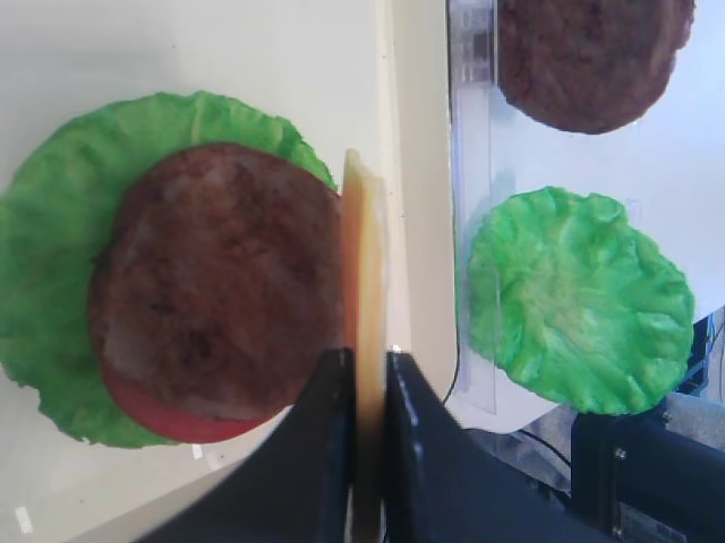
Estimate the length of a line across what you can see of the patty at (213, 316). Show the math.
Physical size ≈ 8.5 cm
Endpoints: (177, 408), (278, 157)
Apparent size = sqrt((278 - 177)^2 + (408 - 157)^2) = 271 px
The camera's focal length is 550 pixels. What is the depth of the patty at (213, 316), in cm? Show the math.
Depth = focal length * physical size / apparent size = 550 * 8.5 / 271 = 17.3 cm
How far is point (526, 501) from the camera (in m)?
0.066
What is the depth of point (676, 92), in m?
0.399
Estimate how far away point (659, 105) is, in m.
0.389
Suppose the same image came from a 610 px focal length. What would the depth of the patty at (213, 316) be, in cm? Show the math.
Depth = focal length * physical size / apparent size = 610 * 8.5 / 271 = 19.1 cm
